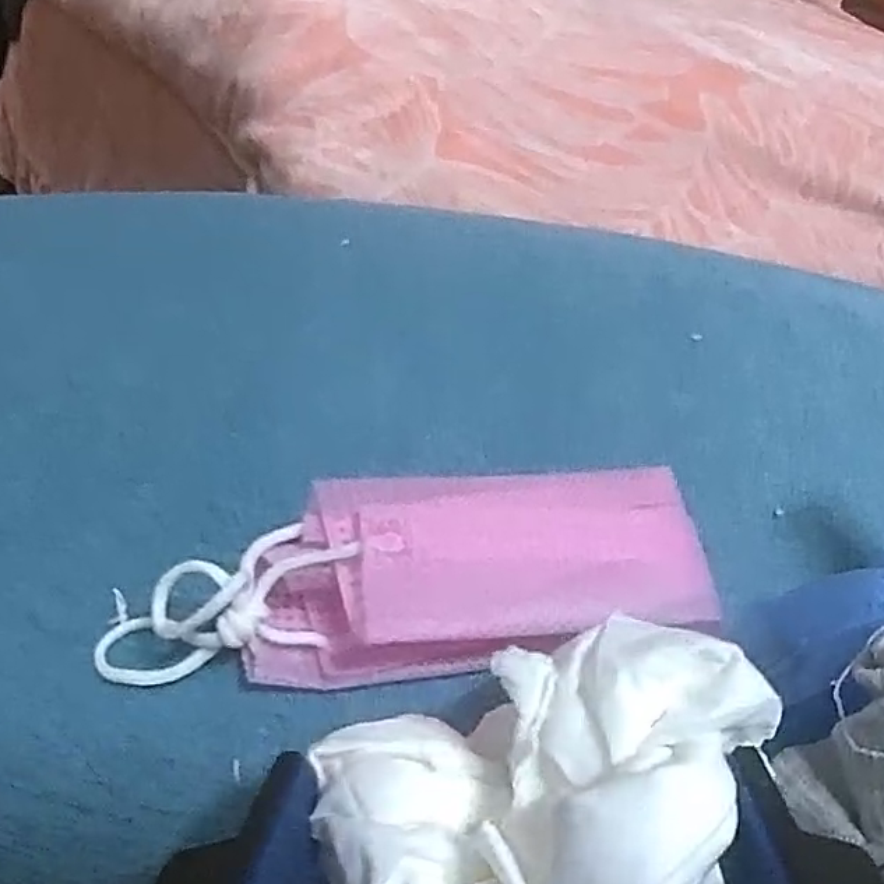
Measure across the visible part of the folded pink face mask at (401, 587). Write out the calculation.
True size ≈ 3.8 cm
Edge pixels: (388, 480), (412, 676)
Size in the image = √((412 - 388)² + (676 - 480)²) = 197 px
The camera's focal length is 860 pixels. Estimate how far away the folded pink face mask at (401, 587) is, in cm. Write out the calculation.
Distance = focal length × true size / size in the image = 860 × 3.8 / 197 = 16.6 cm
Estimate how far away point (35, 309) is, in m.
0.231
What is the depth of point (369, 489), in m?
0.163
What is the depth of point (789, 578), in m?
0.196
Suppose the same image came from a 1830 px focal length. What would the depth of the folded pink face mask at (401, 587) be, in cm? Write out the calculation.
Distance = focal length × true size / size in the image = 1830 × 3.8 / 197 = 35.3 cm
